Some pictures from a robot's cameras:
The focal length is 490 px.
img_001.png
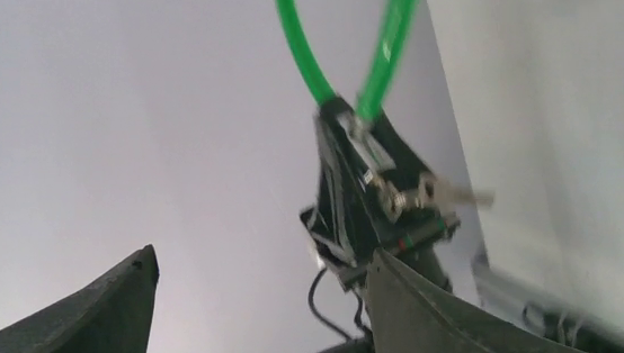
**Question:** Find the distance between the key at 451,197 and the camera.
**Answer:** Its depth is about 28.5cm.

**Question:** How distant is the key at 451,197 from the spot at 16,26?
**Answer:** That's roughly 72.1cm.

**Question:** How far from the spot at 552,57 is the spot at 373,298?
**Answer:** Around 41.3cm.

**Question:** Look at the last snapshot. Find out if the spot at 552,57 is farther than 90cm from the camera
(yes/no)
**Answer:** No.

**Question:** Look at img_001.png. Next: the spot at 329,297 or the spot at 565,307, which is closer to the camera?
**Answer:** Looks like the spot at 565,307.

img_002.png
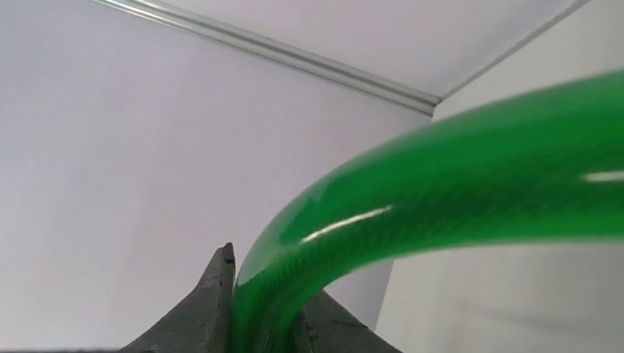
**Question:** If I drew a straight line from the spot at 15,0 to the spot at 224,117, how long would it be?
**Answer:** Around 43.0cm, point to point.

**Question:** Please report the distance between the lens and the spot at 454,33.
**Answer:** About 70.7cm.

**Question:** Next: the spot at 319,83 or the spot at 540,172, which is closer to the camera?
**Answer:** I'd say the spot at 540,172.

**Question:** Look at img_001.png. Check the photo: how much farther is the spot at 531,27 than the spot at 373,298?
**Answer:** It's 34.9cm deeper.

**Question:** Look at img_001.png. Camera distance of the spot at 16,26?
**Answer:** 71.0cm, roughly.

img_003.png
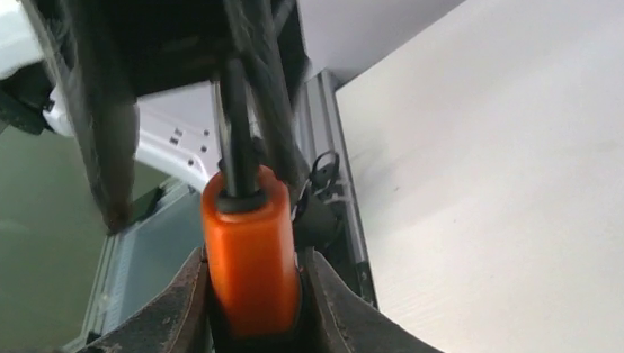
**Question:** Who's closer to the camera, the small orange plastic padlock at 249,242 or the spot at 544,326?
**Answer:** Pretty sure it's the small orange plastic padlock at 249,242.

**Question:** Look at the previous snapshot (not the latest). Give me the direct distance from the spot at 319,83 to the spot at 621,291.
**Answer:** The distance is about 64.2cm.

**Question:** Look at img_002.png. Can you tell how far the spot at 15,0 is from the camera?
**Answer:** Around 83.8cm.

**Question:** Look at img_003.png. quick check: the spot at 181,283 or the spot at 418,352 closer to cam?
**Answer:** The spot at 418,352, I think.

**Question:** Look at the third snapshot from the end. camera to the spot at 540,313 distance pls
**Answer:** Maybe 59.8cm.

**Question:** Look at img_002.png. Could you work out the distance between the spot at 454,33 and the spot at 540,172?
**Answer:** The distance is about 69.8cm.

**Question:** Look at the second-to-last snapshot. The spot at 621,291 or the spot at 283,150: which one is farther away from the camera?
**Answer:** Probably the spot at 283,150.

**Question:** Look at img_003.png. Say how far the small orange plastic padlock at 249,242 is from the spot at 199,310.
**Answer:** I'd say 1.8cm.

